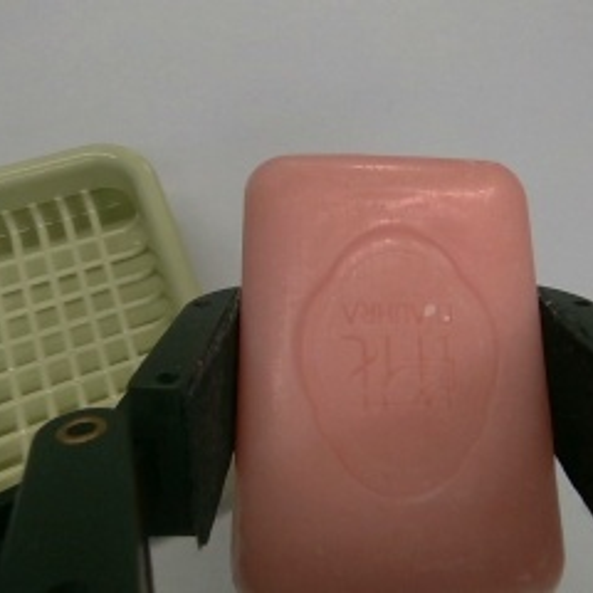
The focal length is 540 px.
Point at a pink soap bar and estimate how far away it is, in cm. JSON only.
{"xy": [399, 487], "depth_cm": 7.9}
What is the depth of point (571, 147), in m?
0.246
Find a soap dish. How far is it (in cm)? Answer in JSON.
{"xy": [38, 282], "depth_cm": 17.6}
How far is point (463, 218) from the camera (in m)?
0.089
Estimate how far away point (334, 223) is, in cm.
8.8
